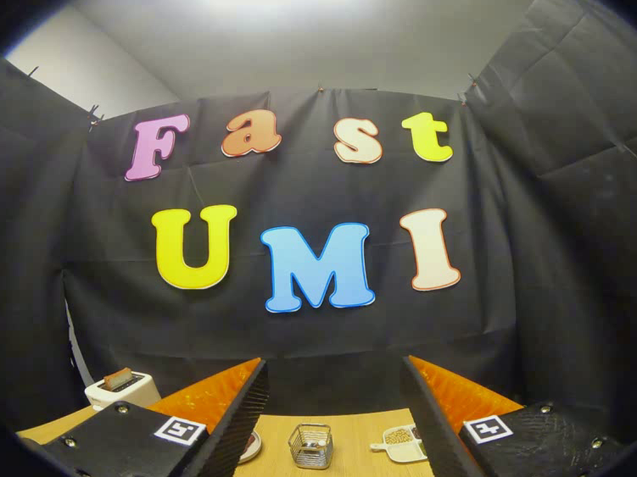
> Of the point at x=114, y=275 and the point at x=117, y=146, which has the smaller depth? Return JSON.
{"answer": "point at x=114, y=275"}
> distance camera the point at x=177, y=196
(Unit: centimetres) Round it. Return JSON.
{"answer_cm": 90}
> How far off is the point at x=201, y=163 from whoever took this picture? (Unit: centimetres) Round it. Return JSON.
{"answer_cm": 94}
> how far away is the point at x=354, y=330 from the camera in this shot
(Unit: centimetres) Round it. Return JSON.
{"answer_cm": 78}
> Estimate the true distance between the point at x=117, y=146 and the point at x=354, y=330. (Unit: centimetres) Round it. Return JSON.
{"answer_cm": 133}
